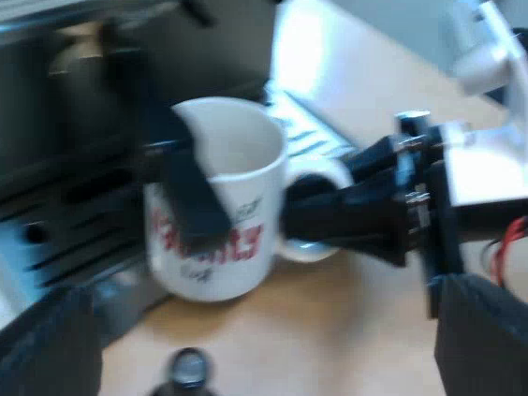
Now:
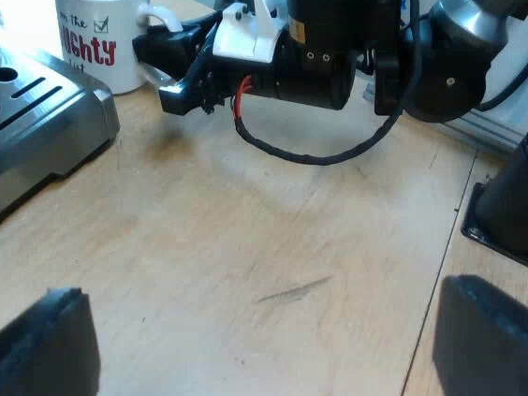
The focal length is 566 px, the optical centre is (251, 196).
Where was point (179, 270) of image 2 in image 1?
[402, 332]
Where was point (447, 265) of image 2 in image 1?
out of view
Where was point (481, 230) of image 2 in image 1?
out of view
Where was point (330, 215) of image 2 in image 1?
out of view
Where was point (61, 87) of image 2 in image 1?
[322, 141]
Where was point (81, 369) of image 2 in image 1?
on the gripper
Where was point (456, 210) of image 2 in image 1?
out of view
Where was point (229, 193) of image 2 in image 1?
hidden
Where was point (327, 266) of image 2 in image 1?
out of view
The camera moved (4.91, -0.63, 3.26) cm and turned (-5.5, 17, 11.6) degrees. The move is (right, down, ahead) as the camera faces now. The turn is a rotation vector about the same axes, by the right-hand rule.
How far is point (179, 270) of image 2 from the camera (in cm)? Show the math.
In image 1: (402, 332)
Lens distortion: small
With the camera's turn undone = (402, 332) rotated by (5.5, -17, -11.6) degrees = (248, 257)
Disparity in x = 248 - 179 = 69 px
Pixels from centre = 248 - 251 = -3 px
Depth = (focal length * move right - pixels from centre * move ahead) / disparity = (566 * 4.91 - (-3) * 3.26) / 69 = (2779.06 - (-9.78)) / 69 = 2788.84 / 69 = 40.4 cm
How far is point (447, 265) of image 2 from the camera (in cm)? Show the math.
In image 1: out of view, so can't triangulate
Depth: about 47.3 cm
